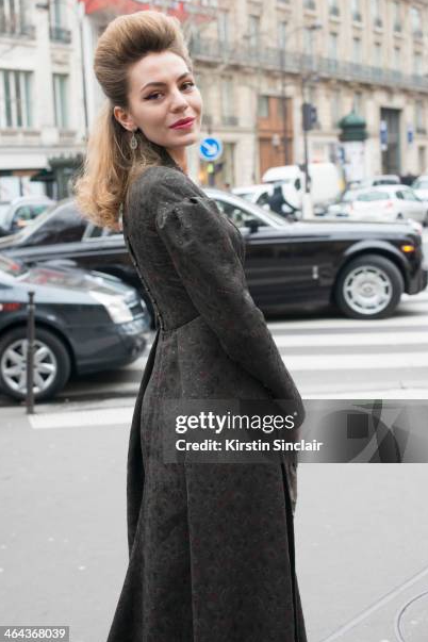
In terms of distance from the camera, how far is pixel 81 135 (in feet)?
142

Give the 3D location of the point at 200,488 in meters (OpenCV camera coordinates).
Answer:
(-0.03, 0.39, 2.11)

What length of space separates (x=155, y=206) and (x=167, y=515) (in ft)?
2.40

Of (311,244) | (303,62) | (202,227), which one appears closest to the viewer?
(202,227)

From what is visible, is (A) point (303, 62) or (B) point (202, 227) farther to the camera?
(A) point (303, 62)

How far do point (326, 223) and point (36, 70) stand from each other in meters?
33.1

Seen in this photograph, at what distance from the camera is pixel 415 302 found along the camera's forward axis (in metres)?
12.1

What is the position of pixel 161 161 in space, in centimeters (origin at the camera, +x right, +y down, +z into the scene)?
(-13, -38, 218)

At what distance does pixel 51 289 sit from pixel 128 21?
5.50m

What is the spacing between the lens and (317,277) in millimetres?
10432

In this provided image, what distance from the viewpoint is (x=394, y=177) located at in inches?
1642

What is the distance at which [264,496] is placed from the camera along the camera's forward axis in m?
2.13

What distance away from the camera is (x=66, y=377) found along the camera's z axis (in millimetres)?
7299

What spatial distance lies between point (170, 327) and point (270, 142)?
176ft

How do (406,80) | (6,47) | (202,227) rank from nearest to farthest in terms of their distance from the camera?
1. (202,227)
2. (6,47)
3. (406,80)

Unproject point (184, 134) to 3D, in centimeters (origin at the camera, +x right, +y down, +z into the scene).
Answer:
(-7, -45, 218)

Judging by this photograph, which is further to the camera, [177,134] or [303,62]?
[303,62]

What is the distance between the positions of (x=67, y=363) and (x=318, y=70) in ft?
177

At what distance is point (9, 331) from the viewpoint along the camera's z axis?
734 centimetres

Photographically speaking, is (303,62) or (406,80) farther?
(406,80)

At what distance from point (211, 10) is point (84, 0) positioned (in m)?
7.15

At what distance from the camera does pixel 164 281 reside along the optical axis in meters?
2.07

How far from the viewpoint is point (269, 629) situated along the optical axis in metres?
2.14
